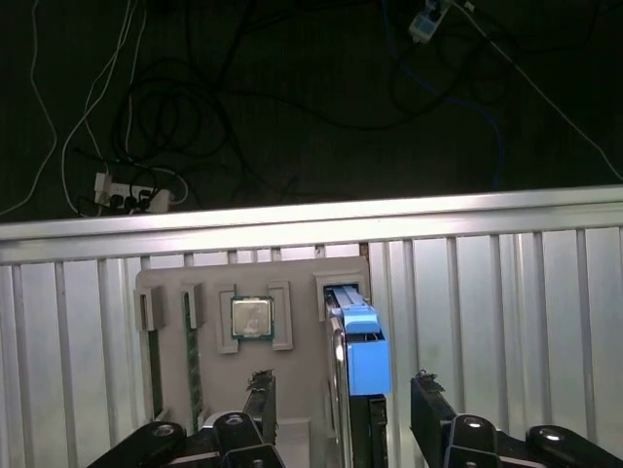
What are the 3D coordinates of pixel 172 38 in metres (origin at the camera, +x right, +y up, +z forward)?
(-0.418, 0.604, 1.152)

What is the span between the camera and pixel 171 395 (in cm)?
33.7

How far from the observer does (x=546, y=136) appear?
45.90 inches

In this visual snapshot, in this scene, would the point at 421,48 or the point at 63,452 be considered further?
the point at 421,48

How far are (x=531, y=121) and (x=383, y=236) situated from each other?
107.7 cm

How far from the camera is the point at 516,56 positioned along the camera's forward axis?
45.42 inches

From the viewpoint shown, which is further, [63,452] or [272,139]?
[272,139]

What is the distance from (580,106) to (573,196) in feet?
3.515

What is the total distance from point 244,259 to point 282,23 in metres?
1.039

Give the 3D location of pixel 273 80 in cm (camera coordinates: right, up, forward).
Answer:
(-11.5, 47.5, 115.3)

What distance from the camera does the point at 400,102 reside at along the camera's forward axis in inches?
45.56

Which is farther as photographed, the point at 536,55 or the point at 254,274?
the point at 536,55

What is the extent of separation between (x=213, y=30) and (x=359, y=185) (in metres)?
0.640

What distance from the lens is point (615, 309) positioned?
0.347m

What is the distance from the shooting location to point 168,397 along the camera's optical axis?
33.7 cm

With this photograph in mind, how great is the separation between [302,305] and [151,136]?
1.025 metres

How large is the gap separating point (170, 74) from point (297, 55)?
38.7 centimetres

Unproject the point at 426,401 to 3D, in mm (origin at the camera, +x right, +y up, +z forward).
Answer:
(36, -50, 119)

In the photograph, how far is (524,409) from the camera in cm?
34.7

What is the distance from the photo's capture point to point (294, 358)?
1.109 feet

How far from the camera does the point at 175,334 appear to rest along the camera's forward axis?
1.104 ft
